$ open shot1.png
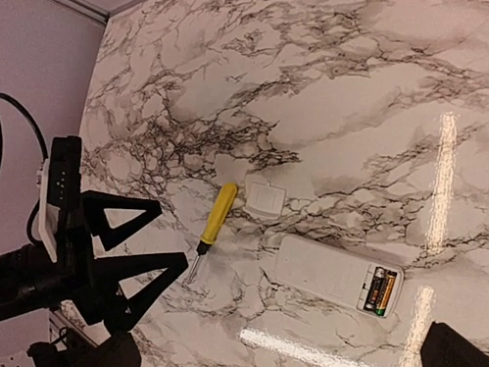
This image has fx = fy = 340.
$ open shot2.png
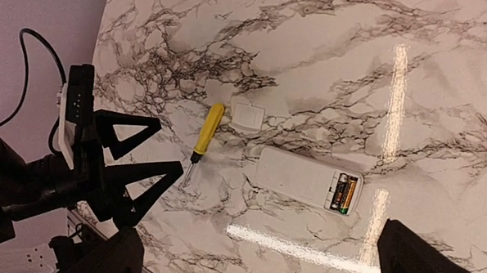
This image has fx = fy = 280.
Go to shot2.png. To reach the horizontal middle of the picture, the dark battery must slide left.
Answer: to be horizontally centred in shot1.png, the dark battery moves left.
